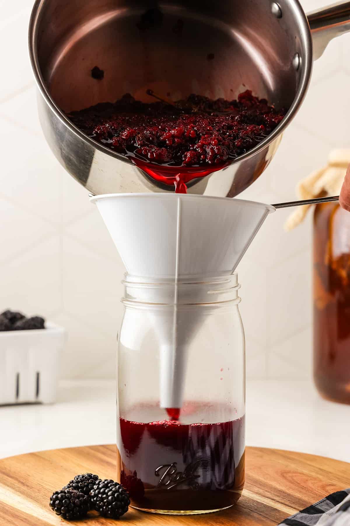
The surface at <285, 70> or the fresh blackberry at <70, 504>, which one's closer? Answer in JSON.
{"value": "fresh blackberry at <70, 504>"}
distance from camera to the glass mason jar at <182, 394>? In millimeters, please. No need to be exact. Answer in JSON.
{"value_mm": 688}
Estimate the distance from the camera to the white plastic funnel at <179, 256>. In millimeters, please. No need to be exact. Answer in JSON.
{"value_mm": 672}
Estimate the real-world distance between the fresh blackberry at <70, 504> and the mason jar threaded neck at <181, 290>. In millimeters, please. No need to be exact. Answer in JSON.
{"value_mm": 171}
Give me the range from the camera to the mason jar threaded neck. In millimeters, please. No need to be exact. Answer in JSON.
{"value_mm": 682}
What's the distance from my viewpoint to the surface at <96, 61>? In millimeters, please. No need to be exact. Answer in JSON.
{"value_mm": 763}
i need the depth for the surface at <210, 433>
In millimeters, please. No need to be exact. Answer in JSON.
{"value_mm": 679}
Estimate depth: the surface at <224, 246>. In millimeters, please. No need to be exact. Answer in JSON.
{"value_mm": 680}
